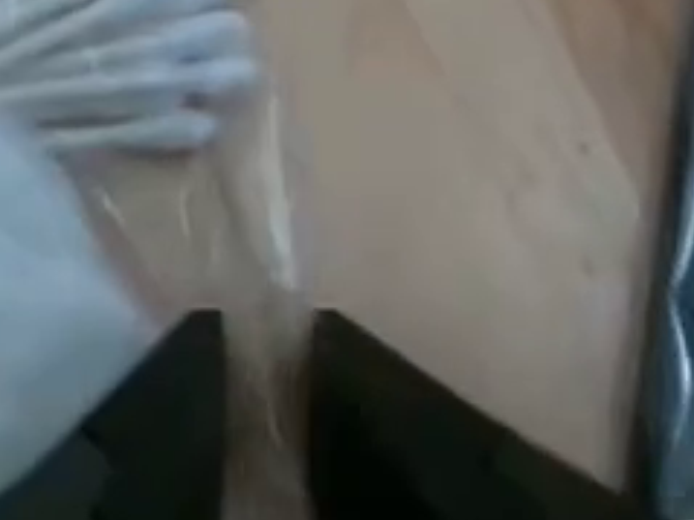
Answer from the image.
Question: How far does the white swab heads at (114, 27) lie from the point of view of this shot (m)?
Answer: Maybe 0.108 m.

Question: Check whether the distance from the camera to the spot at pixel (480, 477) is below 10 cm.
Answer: Yep

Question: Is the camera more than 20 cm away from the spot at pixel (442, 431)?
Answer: Nope

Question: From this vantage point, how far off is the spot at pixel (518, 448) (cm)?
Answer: Approximately 7.6 cm.

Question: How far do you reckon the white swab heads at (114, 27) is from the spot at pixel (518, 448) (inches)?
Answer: It's about 2.6 in.

